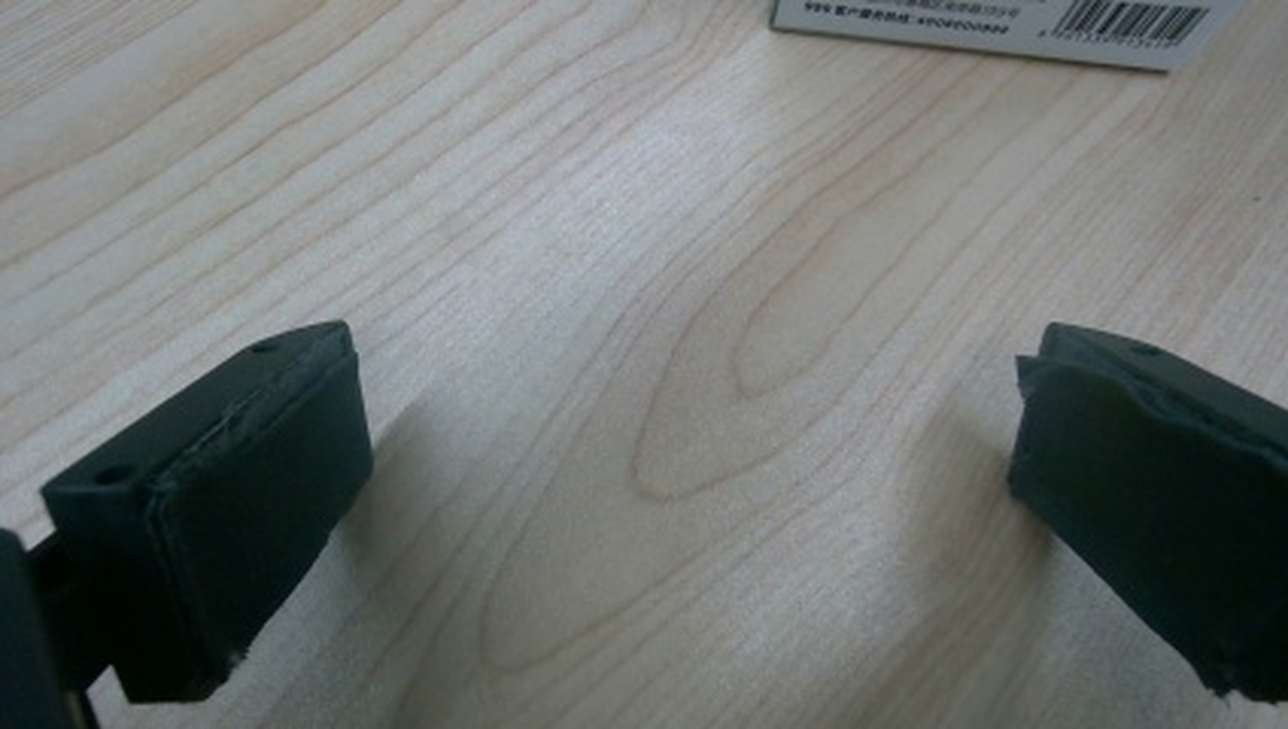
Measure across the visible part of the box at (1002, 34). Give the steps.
Real size ≈ 6.6 cm
Opposite edges: (833, 34), (1213, 34)
Size in pixels = 1213 - 833 = 380 px
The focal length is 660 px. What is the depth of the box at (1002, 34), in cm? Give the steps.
Distance from the camera = focal length * real size / size in pixels = 660 * 6.6 / 380 = 11.5 cm
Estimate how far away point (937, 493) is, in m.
0.10
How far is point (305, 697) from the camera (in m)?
0.09
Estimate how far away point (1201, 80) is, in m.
0.13
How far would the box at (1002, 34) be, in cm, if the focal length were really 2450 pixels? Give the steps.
Distance from the camera = focal length * real size / size in pixels = 2450 * 6.6 / 380 = 42.6 cm
